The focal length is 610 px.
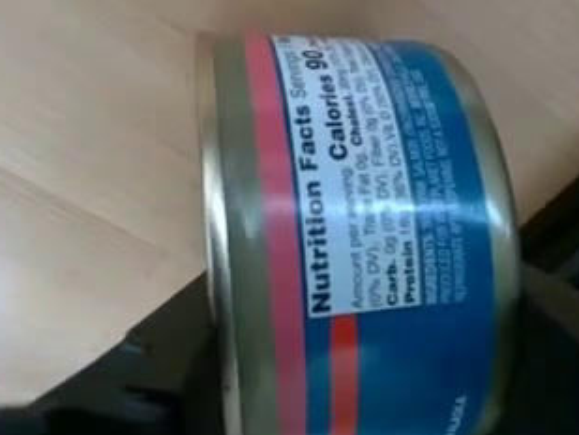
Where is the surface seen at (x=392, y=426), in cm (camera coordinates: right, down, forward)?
(1.5, 3.0, 8.9)

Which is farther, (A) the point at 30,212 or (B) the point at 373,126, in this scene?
(A) the point at 30,212

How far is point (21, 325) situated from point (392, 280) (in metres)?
0.147

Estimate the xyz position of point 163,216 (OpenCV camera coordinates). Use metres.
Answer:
(-0.035, 0.000, 0.173)

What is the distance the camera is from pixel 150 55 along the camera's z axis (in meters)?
0.145

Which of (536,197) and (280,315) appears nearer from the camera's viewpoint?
(280,315)

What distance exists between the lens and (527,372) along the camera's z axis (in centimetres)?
8.5

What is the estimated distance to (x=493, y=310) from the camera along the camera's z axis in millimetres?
86

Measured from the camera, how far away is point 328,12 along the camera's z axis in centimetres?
14.3

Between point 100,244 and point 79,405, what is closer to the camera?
point 79,405

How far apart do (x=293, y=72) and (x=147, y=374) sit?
1.87 inches

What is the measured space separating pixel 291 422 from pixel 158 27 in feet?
0.319

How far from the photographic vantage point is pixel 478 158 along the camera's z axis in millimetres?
88

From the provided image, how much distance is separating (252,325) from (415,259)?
24 mm

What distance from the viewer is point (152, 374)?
66mm

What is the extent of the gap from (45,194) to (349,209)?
0.365ft

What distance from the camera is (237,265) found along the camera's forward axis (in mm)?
79

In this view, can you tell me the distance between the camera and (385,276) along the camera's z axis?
0.268 feet

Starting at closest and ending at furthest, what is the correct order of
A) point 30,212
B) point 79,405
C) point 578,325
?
1. point 79,405
2. point 578,325
3. point 30,212

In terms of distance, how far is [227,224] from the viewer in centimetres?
8.0

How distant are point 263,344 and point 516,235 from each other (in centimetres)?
4.1

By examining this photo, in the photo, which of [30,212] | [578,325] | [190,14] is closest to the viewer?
[578,325]

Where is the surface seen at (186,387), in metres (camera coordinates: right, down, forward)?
(-0.011, 0.018, 0.064)
